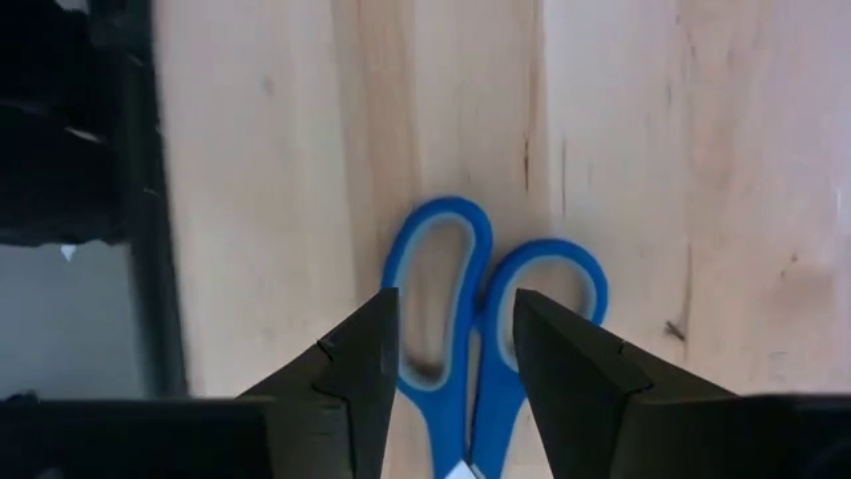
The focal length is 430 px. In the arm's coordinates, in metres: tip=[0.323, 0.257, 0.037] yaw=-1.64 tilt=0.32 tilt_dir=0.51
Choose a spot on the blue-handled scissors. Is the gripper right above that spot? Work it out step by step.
Blue-handled scissors: at (491, 359)
Spot straight below the gripper: (473, 284)
Offset right in the image ≈ 0.006 m
Offset up in the image ≈ -0.025 m
Image right, in the arm's axes = (cos(yaw), sin(yaw)) = (cos(-1.64), sin(-1.64)) = (-0.069, -0.998)
Image up, in the arm's axes = (-sin(yaw), cos(yaw)) = (0.998, -0.069)
Move = offset right * image right + offset up * image up = 0.006 * (-0.069, -0.998) + (-0.025) * (0.998, -0.069) = (-0.025, -0.004) m
New position = tip + move = (0.323, 0.257) + (-0.025, -0.004) = (0.298, 0.253) m
Length of the move = sqrt((-0.025)^2 + (-0.004)^2) = 0.025 m
Lined up (within 0.02 m)? 0.025 >= 0.02, so no
